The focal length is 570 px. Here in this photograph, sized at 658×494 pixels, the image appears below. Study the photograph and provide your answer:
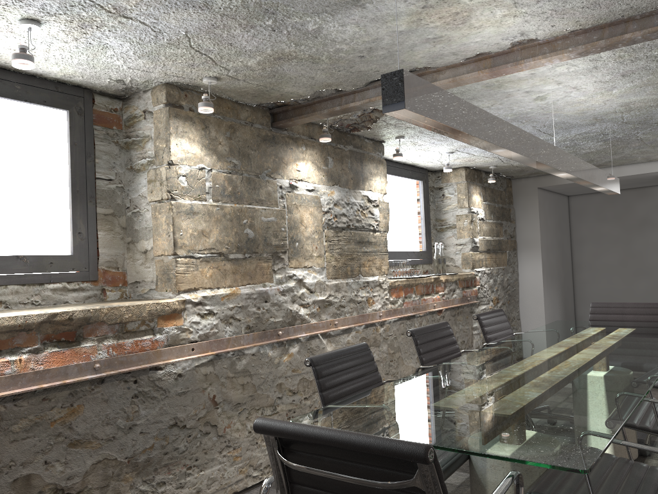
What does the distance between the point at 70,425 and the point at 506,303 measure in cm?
514

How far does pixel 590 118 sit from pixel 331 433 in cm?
351

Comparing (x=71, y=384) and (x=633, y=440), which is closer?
(x=71, y=384)

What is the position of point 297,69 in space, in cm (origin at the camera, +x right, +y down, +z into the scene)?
(-15, -85, 274)

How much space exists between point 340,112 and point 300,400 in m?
1.73

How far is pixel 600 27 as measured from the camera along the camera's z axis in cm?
237

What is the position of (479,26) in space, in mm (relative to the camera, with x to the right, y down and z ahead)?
(611, -899, 2322)

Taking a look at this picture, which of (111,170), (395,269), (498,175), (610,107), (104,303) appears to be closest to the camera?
(104,303)

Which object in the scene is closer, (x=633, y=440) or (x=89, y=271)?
(x=89, y=271)

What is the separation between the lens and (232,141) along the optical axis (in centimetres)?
316

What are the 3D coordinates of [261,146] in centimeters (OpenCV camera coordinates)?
(-40, -59, 334)

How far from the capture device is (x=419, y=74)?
2875 millimetres

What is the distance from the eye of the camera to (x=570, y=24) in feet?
7.68

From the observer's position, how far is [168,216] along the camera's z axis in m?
2.81

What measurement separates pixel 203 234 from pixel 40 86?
3.35ft

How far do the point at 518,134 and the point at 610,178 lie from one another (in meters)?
1.89

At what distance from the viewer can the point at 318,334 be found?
12.0 ft

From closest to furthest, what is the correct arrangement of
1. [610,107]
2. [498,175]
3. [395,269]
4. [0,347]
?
[0,347] < [610,107] < [395,269] < [498,175]

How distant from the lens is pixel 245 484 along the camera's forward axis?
307cm

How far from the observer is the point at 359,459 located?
1.28 metres

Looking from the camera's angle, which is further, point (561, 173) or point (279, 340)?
point (279, 340)

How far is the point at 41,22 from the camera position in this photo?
2110 millimetres

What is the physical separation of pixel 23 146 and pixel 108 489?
5.20 feet
